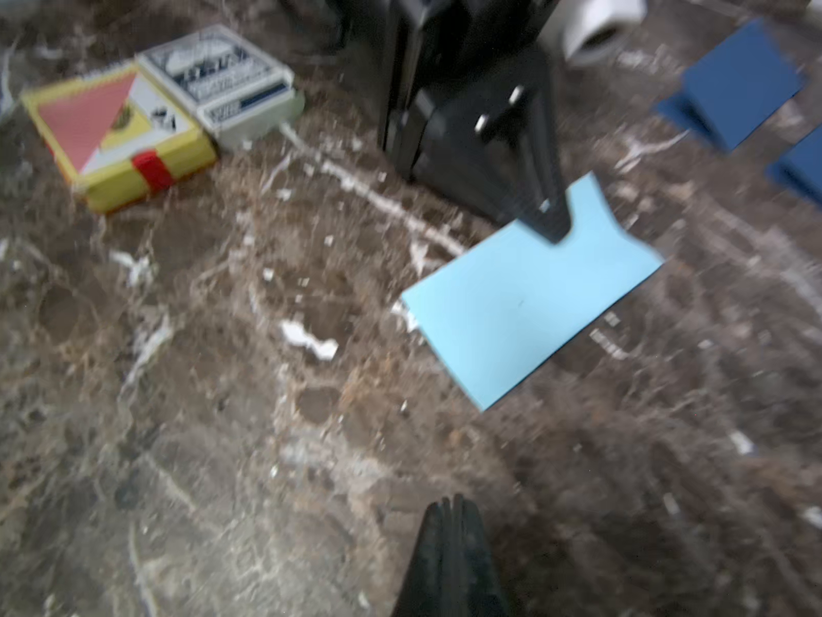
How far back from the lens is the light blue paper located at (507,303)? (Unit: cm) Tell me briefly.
Approximately 16.3 centimetres.
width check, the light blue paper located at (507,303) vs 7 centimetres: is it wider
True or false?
false
